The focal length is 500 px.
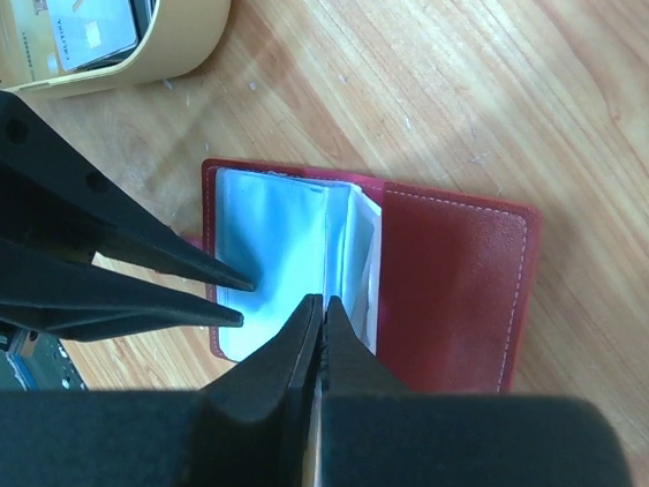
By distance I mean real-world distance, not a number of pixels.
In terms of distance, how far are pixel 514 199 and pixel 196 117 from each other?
6.00 inches

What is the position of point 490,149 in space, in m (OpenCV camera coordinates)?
(0.058, -0.033, 0.170)

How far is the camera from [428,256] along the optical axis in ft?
0.616

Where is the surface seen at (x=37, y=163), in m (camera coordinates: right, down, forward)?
(-0.096, -0.027, 0.168)

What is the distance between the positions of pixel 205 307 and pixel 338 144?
8.7cm

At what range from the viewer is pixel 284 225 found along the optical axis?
0.215 m

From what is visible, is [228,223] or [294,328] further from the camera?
[228,223]

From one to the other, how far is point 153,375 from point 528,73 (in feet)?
0.863

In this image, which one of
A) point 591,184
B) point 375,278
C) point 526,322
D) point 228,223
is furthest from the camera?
point 228,223

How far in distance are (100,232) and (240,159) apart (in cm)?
6.8

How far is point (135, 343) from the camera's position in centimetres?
30.8

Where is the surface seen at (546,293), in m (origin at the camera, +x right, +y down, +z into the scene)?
(0.078, 0.018, 0.171)

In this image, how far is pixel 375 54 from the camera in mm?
185

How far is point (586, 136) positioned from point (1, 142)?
0.183m

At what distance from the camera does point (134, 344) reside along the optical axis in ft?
1.013

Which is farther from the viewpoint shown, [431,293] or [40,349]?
[40,349]

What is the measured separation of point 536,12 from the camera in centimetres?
15.3

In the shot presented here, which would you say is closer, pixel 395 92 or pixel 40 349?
pixel 395 92

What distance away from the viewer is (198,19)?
0.195 meters

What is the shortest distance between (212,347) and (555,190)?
0.188 meters

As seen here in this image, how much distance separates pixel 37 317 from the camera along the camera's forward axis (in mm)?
200

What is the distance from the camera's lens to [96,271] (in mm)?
184

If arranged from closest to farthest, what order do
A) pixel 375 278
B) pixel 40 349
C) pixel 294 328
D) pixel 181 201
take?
pixel 294 328 < pixel 375 278 < pixel 181 201 < pixel 40 349
